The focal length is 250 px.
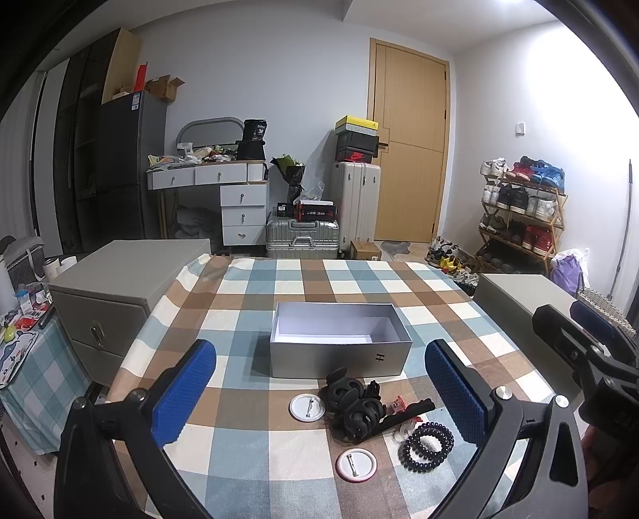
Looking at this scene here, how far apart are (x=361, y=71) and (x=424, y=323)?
92.41 inches

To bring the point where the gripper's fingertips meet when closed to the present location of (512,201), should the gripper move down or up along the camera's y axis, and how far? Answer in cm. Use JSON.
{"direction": "up", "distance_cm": 49.1}

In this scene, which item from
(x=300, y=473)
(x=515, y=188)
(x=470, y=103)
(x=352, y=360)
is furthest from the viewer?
(x=470, y=103)

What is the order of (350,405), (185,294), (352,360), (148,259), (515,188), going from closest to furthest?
1. (350,405)
2. (352,360)
3. (185,294)
4. (148,259)
5. (515,188)

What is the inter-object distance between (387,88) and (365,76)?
0.242 metres

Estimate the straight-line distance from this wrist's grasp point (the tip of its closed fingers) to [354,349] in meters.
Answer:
0.177

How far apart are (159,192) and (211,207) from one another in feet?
1.677

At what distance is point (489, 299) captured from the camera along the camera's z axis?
0.529 metres

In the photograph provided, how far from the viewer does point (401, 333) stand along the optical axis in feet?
1.081

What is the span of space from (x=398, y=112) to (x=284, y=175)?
1.285 meters

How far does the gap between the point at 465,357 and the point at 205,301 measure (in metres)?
0.503

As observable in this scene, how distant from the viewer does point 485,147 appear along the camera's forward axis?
1.625 m

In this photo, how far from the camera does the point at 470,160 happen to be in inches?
73.56

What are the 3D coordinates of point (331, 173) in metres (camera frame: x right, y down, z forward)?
(0.097, -0.881, 2.060)

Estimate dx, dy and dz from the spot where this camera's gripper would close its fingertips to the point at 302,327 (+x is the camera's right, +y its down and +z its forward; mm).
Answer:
(-29, 53, 257)

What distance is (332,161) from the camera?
6.785 feet

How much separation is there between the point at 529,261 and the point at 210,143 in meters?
2.630

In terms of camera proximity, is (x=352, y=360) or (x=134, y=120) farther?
(x=134, y=120)

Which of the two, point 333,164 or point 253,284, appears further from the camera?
point 333,164

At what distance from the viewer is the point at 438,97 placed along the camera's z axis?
185.5 centimetres

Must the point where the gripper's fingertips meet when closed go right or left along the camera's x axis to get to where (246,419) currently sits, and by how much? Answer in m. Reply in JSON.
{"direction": "left", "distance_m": 0.086}

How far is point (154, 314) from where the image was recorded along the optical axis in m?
0.364

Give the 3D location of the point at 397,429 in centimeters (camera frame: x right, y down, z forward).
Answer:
(9.2, 18.5, 23.7)

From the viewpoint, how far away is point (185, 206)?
6.301 feet

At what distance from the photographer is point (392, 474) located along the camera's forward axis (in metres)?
0.182

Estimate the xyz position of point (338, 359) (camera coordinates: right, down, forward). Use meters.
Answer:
(0.023, 0.110, 0.297)

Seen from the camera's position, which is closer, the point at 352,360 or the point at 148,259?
the point at 352,360
